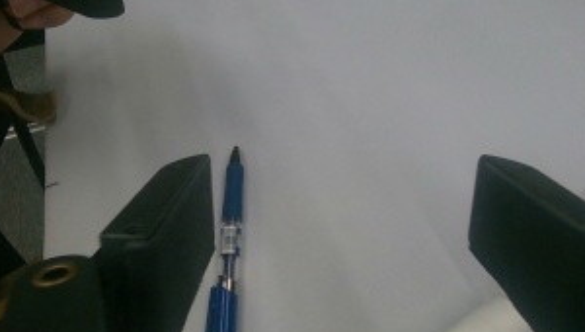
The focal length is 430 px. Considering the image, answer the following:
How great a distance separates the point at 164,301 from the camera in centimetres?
7.0

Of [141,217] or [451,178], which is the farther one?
[451,178]

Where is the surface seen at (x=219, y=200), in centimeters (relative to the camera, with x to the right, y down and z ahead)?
(-4.5, 2.1, 26.5)

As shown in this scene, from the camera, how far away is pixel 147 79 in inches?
12.93

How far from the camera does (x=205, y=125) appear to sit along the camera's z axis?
0.30 meters

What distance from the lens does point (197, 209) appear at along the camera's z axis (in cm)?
8.7

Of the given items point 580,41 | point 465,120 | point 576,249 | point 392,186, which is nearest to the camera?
point 576,249

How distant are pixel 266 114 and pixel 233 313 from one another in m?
0.14

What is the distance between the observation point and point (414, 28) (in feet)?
1.14

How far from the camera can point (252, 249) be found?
0.24 metres

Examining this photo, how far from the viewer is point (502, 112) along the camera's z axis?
0.961 ft

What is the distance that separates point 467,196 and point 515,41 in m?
0.16

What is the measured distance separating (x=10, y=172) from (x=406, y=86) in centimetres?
105.9

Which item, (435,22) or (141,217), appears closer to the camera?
(141,217)

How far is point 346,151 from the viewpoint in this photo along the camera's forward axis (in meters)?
0.28

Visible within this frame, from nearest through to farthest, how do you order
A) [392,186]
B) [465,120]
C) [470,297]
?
1. [470,297]
2. [392,186]
3. [465,120]

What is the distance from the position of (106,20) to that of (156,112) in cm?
13.1

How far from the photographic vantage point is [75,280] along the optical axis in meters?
0.06

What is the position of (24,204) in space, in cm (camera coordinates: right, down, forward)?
(-62.1, 8.8, 98.4)

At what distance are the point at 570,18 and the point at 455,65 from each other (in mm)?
121

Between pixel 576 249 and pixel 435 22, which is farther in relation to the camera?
pixel 435 22

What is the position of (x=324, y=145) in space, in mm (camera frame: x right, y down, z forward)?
(22, -14, 283)

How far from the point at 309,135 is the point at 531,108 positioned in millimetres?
158
